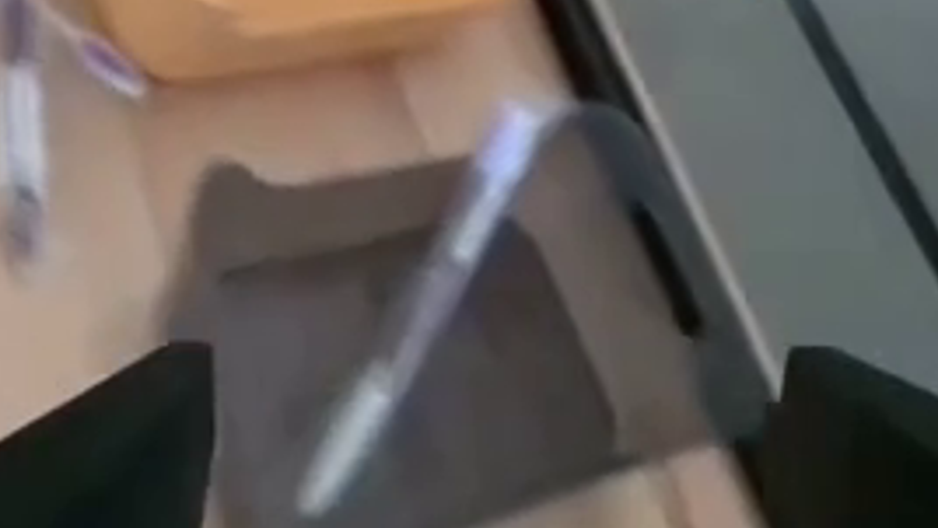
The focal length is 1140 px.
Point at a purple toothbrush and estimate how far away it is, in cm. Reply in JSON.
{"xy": [411, 319], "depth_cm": 41.7}
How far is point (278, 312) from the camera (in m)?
0.441
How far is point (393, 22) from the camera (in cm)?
48.2
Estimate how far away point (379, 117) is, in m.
0.509
